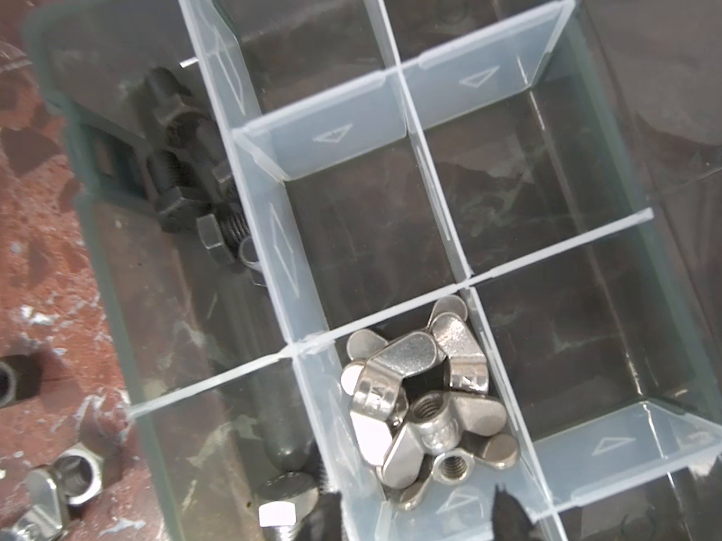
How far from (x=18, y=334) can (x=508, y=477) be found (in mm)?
238

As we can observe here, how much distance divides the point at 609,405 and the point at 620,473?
0.056m

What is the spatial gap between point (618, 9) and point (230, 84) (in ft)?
0.589

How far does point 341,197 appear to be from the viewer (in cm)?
19.7

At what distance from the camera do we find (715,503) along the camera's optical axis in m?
0.141

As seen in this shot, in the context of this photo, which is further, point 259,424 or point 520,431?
point 259,424

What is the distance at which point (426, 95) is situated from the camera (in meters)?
0.162

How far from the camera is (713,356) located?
0.165m

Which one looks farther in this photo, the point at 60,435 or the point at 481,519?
the point at 60,435

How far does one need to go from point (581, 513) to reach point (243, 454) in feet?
0.511

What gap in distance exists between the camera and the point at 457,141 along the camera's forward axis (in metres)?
0.190

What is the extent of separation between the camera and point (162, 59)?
207 mm

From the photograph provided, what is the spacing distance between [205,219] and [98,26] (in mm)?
83

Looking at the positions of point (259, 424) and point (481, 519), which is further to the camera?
point (259, 424)

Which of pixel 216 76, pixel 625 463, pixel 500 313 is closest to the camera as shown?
pixel 625 463

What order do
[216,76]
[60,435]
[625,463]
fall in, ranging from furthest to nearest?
[60,435]
[216,76]
[625,463]

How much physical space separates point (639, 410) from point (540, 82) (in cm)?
14.2

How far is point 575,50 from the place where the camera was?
0.470ft

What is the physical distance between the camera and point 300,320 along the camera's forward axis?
0.509ft

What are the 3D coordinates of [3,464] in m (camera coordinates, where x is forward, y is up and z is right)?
(0.218, -0.088, -0.170)

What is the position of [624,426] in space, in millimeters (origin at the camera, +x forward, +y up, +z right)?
(151, -59, 107)

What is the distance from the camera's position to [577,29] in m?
0.141

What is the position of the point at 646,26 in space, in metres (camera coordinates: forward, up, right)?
(0.180, 0.108, 0.136)
